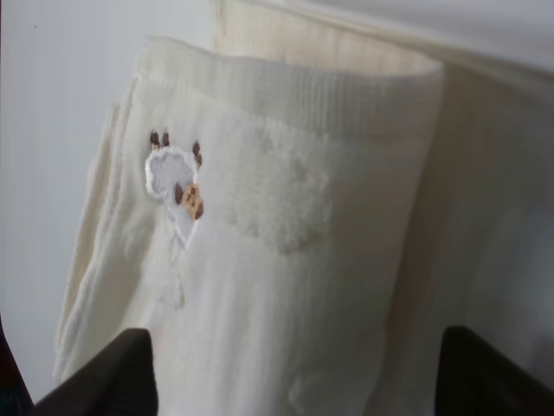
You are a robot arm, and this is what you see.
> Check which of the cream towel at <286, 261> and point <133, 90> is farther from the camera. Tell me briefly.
Point <133, 90> lies farther out.
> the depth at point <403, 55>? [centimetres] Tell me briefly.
Maybe 12.8 cm.
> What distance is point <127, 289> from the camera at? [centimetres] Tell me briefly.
Depth: 18.4 cm.
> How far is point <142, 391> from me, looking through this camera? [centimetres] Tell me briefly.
The camera is 10.9 cm from point <142, 391>.
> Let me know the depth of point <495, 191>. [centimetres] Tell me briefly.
About 11.3 cm from the camera.
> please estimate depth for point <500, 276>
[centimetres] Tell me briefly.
I'd estimate 11.3 cm.
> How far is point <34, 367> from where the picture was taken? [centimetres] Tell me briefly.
Roughly 47.6 cm.
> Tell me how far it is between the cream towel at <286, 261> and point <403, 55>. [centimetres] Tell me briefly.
Estimated: 5.8 cm.
